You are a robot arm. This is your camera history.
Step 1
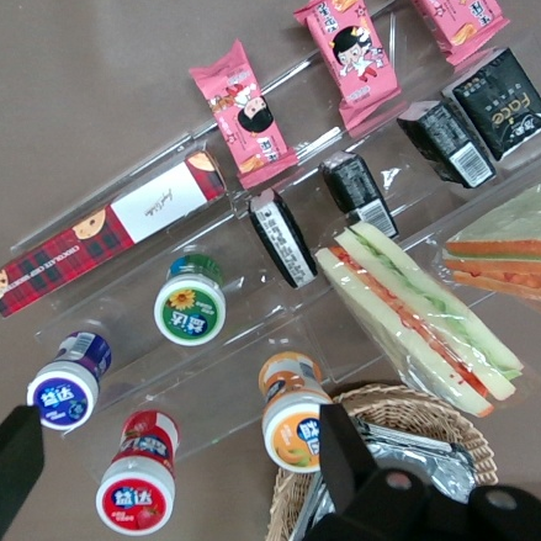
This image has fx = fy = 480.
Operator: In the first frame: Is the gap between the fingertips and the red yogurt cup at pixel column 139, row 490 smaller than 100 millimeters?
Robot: no
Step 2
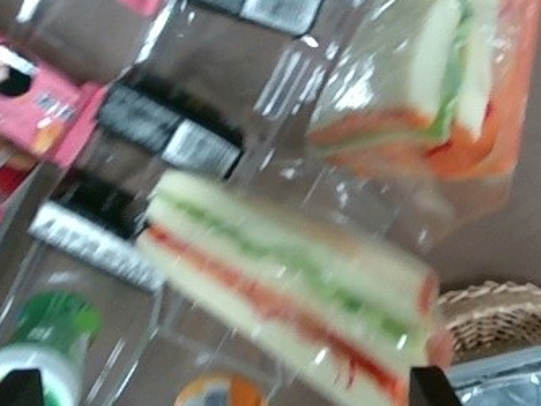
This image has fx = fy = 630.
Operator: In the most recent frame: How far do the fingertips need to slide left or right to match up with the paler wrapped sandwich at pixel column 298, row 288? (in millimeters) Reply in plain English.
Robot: Around 20 millimeters right.
